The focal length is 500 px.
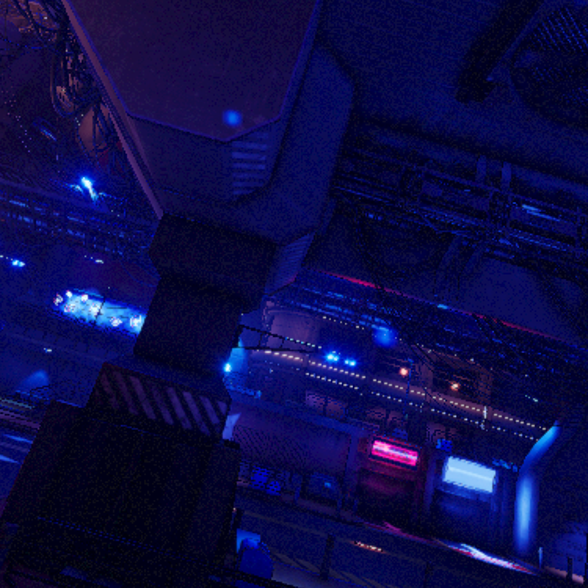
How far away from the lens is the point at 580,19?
8.90 meters

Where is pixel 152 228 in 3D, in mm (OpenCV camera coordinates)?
(-8604, -4196, 30458)

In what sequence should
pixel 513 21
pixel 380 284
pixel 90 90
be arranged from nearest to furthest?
pixel 513 21 → pixel 380 284 → pixel 90 90

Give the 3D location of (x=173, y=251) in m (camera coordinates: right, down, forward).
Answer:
(-2.93, -1.11, 12.21)

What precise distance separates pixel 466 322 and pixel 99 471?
25247 millimetres

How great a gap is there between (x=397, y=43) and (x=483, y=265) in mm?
8478

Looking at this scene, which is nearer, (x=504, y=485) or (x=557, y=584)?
(x=557, y=584)

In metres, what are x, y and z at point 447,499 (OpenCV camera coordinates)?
(10.21, 13.17, 35.88)

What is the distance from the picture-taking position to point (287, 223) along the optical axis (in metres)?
12.0

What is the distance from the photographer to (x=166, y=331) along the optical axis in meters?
12.3

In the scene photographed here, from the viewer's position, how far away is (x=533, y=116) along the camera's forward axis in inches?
452

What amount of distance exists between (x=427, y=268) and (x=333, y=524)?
16.2m

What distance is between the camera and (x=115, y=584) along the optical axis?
1000cm

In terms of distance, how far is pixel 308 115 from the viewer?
12.1 metres

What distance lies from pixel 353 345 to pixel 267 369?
7.39 metres

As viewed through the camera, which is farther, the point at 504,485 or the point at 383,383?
the point at 383,383

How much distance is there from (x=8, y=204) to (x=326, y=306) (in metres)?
20.5

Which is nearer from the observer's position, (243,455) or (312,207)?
(312,207)

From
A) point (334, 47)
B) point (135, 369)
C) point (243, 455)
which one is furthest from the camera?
point (243, 455)

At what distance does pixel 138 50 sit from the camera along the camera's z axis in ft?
27.2

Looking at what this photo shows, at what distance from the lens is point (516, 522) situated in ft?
112

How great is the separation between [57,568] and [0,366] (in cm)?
3469

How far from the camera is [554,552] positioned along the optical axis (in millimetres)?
33467
